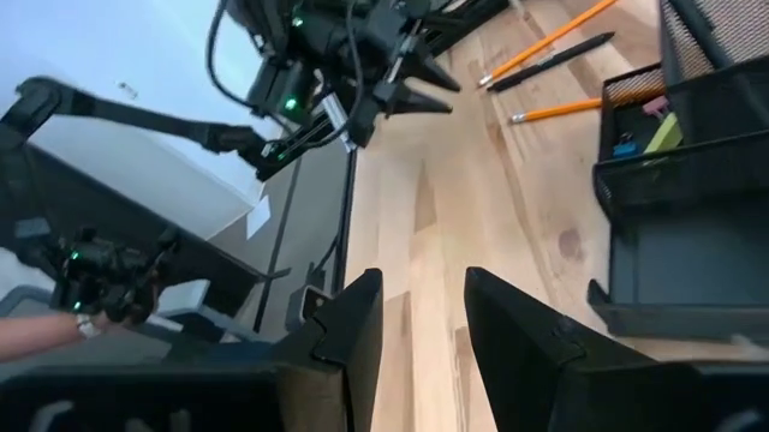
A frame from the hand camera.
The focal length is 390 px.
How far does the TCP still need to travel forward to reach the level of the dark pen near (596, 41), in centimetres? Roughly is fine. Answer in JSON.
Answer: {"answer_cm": 35}
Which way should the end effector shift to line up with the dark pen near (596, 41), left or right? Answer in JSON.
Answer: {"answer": "right"}
